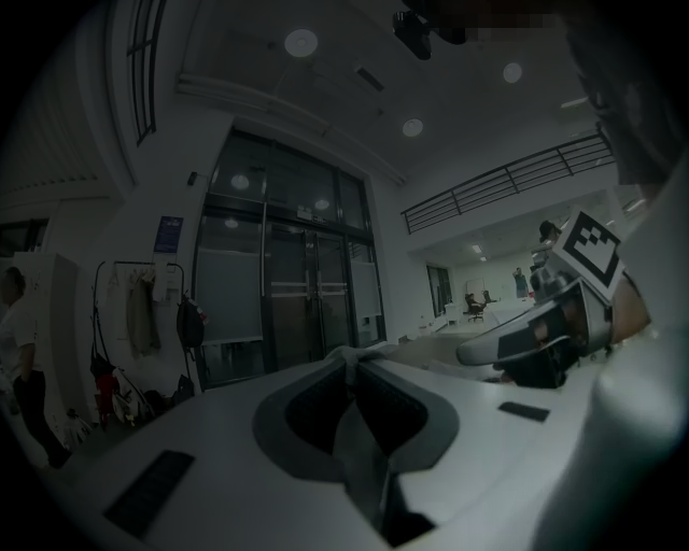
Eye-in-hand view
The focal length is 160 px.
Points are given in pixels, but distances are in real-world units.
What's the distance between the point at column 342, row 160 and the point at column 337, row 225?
1.77 m

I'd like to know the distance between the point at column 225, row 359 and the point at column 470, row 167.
6.23 m

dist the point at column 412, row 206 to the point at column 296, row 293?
4.00 m

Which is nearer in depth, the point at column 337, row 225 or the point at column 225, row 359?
the point at column 225, row 359

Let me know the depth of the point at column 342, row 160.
3.43 m

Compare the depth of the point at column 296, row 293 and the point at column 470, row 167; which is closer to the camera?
the point at column 296, row 293

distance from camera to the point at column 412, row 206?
4.33 m

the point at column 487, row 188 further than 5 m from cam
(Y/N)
N

